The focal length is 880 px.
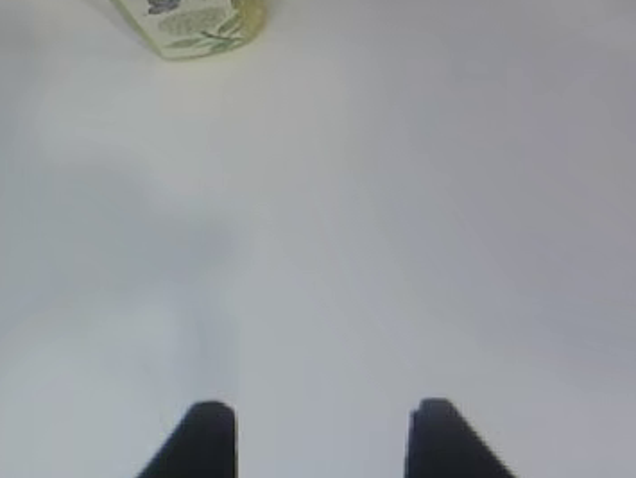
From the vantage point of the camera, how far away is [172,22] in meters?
0.363

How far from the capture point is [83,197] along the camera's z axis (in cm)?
41.0

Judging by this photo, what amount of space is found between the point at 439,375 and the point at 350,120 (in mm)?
122

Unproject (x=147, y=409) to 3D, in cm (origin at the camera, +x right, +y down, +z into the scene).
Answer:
(-7.7, 7.7, 39.6)

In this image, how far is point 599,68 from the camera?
1.317ft

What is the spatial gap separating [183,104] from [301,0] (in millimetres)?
74

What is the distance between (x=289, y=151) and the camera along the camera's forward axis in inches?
15.99

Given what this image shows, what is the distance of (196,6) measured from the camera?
0.352 meters

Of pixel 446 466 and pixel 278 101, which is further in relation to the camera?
pixel 278 101

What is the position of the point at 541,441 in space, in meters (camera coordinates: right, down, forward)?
(0.097, 0.087, 0.384)

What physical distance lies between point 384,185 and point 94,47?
6.04 inches

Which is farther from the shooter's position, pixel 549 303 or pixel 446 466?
pixel 549 303

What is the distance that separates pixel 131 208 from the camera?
408 millimetres

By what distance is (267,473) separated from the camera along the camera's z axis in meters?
0.389

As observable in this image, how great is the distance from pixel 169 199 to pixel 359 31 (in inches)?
4.66

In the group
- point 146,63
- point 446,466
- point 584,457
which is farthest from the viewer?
point 146,63

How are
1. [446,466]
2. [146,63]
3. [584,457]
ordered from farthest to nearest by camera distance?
1. [146,63]
2. [584,457]
3. [446,466]

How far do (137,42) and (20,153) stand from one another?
7.6 cm

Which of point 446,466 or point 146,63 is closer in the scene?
point 446,466

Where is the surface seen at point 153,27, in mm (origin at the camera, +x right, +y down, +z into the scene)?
(-69, -88, 367)

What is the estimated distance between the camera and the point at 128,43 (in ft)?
1.371

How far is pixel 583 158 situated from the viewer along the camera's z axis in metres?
0.397

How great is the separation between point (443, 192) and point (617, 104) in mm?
87
